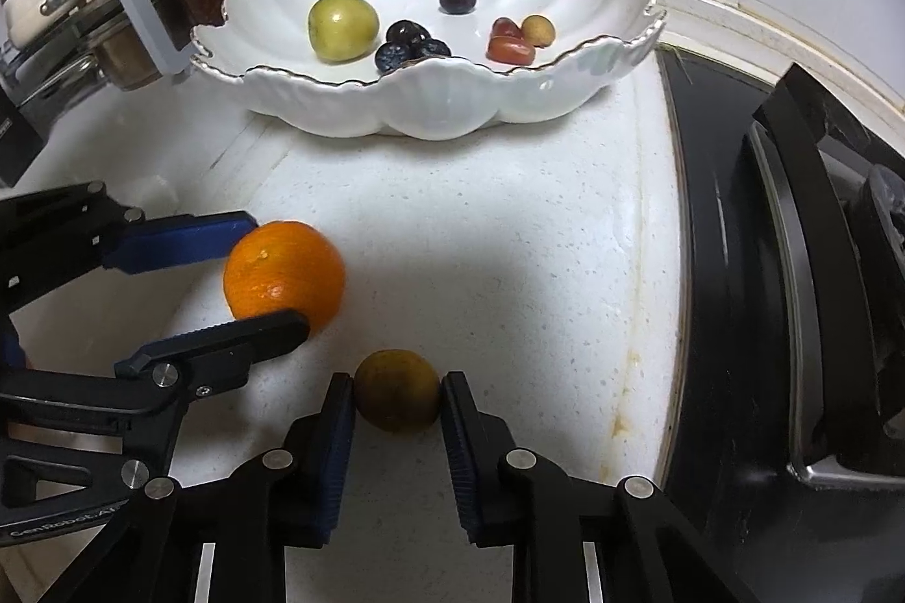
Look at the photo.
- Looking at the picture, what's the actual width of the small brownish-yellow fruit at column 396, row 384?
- 2.5 cm
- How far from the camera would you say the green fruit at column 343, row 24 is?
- 21.2 cm
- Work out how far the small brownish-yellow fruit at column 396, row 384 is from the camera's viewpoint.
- 10.9 cm
